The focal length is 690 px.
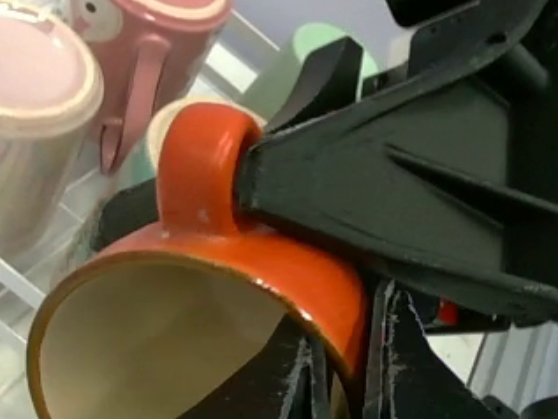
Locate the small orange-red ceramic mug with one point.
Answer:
(222, 277)

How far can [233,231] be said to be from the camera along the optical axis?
127mm

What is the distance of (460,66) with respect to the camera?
0.512 ft

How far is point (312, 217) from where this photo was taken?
0.13 meters

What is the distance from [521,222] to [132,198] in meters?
0.10

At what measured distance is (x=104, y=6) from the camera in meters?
0.39

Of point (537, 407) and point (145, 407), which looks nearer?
point (145, 407)

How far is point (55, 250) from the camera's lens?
1.517 feet

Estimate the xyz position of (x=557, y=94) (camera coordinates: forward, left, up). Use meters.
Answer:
(0.167, -0.071, 0.030)

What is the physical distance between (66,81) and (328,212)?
0.24 meters

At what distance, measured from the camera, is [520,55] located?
0.17 m

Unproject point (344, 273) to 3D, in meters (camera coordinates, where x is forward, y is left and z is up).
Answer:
(0.135, -0.013, -0.013)

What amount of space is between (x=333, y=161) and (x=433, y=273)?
0.03 metres

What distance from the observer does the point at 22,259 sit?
0.41 metres

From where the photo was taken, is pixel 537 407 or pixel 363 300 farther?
pixel 537 407

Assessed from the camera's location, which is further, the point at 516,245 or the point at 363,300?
the point at 516,245

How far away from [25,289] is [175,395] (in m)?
0.19

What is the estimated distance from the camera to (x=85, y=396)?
156mm
